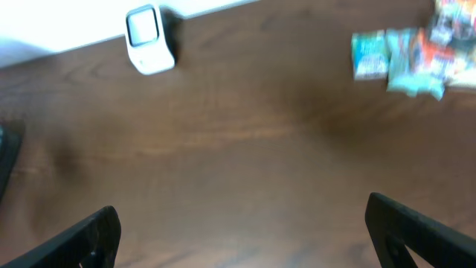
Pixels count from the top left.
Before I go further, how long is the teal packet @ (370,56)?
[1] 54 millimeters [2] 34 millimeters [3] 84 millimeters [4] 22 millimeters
[3] 84 millimeters

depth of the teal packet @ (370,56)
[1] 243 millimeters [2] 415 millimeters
[2] 415 millimeters

